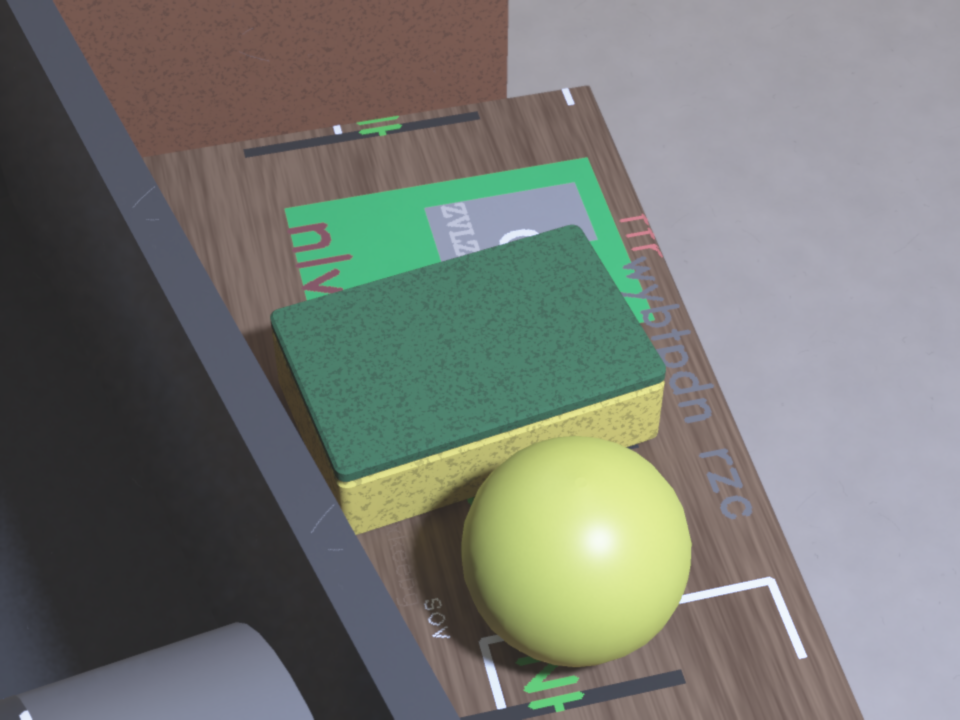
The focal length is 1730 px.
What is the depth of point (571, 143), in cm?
66.5
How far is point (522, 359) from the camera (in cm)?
54.8
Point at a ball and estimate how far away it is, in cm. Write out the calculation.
Location: (576, 551)
Endpoints: (576, 436), (576, 666)
Size in the image = 666 − 436 = 230 px
Real size ≈ 6.5 cm
Depth = focal length × real size ÷ size in the image = 1730 × 6.5 ÷ 230 = 48.9 cm
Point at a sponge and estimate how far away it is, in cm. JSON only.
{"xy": [463, 372], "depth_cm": 54.5}
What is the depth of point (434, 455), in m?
0.532
